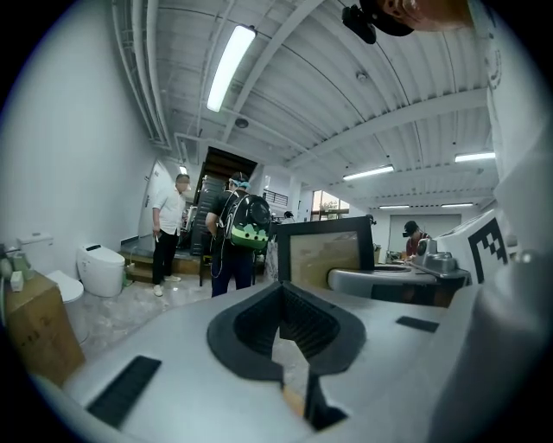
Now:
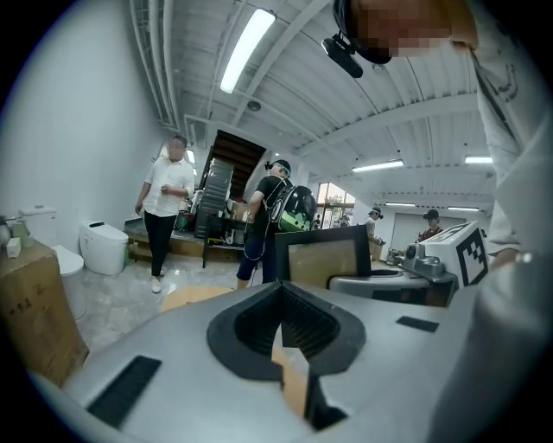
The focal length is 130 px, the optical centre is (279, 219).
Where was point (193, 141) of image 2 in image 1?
[185, 157]
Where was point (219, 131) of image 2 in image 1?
[209, 147]
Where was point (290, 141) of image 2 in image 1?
[281, 154]
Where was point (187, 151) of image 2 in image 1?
[180, 168]
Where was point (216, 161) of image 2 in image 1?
[208, 178]
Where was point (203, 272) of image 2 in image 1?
[200, 290]
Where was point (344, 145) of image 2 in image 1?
[333, 155]
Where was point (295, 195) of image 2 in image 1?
moved
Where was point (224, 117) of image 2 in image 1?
[213, 134]
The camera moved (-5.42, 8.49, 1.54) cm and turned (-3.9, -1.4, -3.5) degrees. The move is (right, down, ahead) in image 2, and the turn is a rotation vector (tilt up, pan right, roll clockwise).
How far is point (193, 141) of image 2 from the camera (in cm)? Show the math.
In image 1: (185, 157)
Lens distortion: too large to triangulate
Depth ≈ 279.5 cm
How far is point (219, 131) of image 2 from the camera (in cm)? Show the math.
In image 1: (209, 147)
Lens distortion: too large to triangulate
Depth ≈ 237.7 cm
